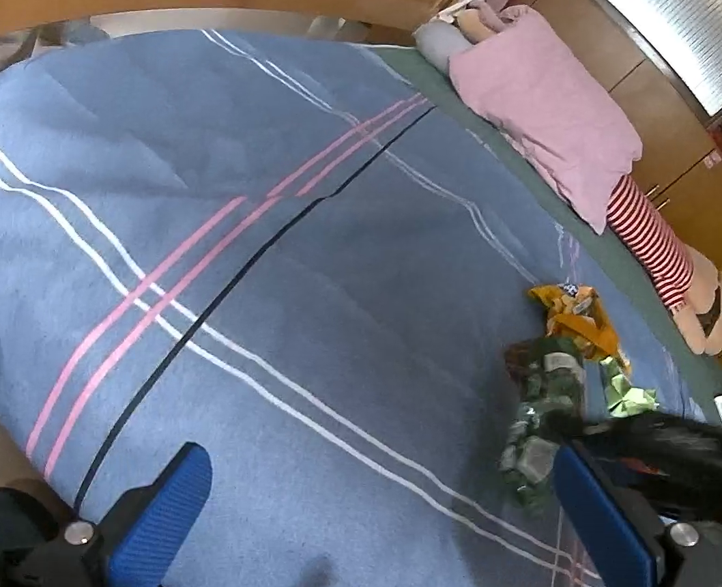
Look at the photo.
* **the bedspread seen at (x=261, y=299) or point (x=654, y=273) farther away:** point (x=654, y=273)
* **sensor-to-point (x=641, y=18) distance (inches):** 38.0
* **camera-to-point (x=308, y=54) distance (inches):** 19.3
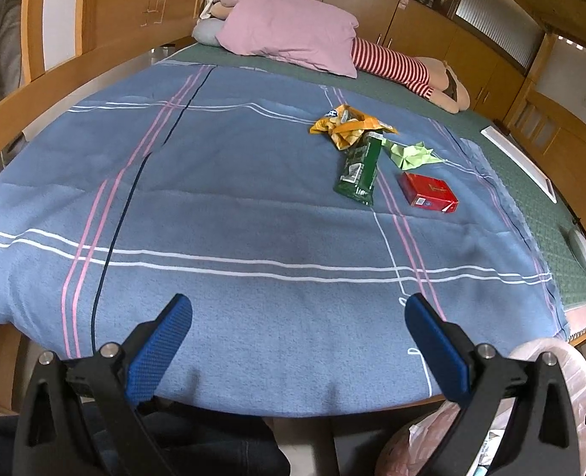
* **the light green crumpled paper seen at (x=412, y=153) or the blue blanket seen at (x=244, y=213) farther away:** light green crumpled paper
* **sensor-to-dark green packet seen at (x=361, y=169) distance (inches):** 12.7
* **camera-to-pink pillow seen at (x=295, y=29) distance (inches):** 26.8
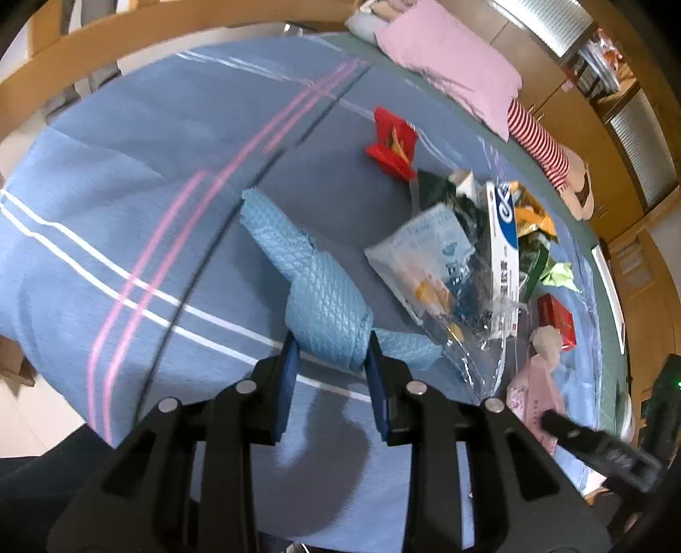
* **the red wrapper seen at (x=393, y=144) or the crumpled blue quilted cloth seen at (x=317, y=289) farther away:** red wrapper
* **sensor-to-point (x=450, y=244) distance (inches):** 6.6
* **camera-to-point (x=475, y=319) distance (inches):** 6.8
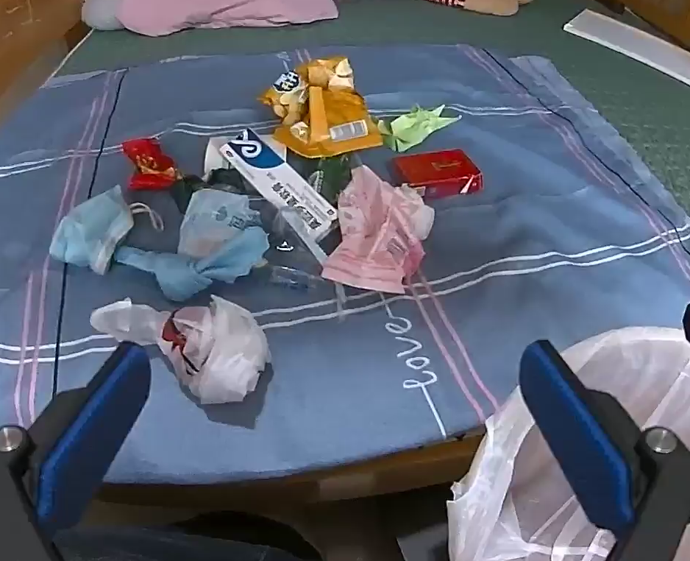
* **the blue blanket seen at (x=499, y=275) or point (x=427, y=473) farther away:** blue blanket seen at (x=499, y=275)
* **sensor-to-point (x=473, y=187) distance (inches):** 19.3
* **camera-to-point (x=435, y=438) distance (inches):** 12.4
